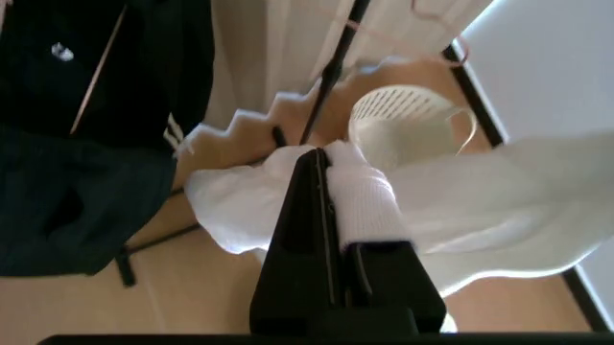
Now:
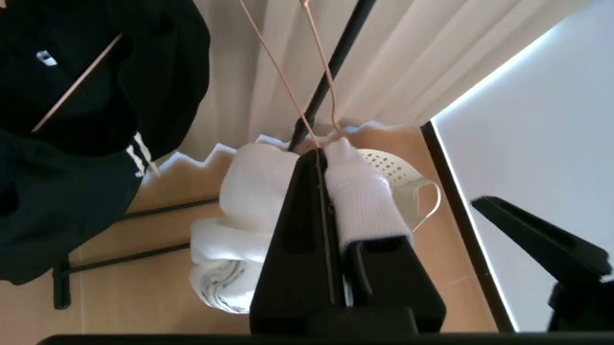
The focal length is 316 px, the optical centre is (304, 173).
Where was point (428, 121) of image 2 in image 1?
[449, 44]
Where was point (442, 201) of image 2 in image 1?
[476, 129]
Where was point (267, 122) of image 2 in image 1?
[282, 77]
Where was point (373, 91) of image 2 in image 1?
[389, 22]
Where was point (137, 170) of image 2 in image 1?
[173, 150]
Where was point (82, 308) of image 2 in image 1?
[147, 283]
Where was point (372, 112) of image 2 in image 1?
[390, 46]
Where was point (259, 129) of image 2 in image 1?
[277, 88]
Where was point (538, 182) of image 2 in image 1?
[583, 90]
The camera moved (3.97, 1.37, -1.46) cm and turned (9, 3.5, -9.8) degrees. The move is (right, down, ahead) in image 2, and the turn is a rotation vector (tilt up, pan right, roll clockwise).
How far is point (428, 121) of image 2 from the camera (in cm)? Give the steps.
Match in image 1: (449, 44)
Lens distortion: small
Without the rotation = (449, 44) rotated by (-9, -3.5, 9.8) degrees = (435, 124)
Disparity in x = 435 - 428 = 7 px, too small to triangulate
Estimated depth ~ 172.7 cm
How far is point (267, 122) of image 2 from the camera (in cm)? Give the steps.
Match in image 1: (282, 77)
Lens distortion: small
Without the rotation = (282, 77) rotated by (-9, -3.5, 9.8) degrees = (276, 125)
Disparity in x = 276 - 267 = 9 px, too small to triangulate
Estimated depth ~ 136.1 cm
